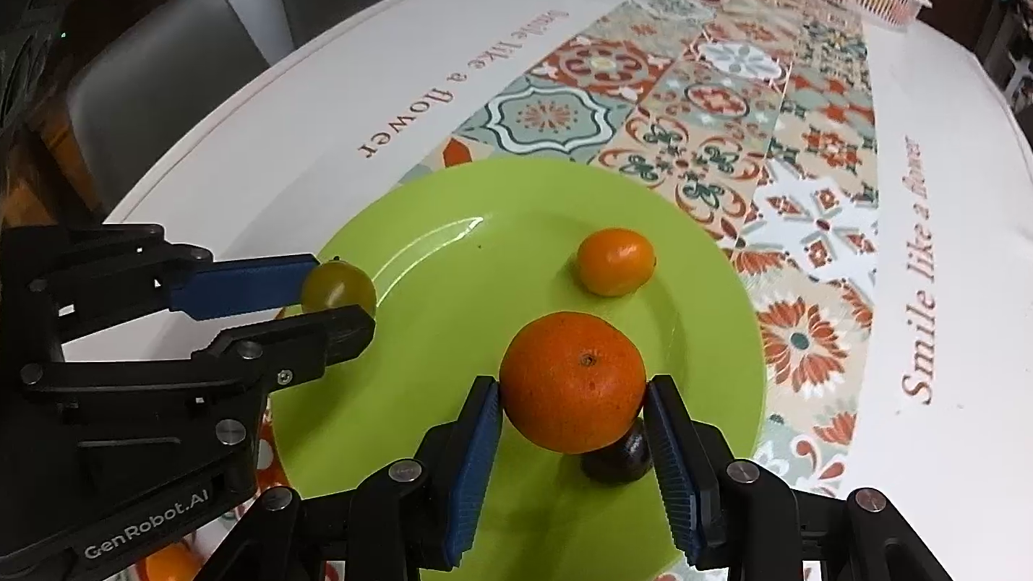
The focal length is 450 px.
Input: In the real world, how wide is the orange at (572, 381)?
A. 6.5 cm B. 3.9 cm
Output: B. 3.9 cm
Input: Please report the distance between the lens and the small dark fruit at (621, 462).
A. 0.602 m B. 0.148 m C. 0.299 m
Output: B. 0.148 m
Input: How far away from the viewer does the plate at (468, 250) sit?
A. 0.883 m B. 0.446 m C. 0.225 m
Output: C. 0.225 m
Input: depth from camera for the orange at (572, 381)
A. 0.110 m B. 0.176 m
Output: A. 0.110 m
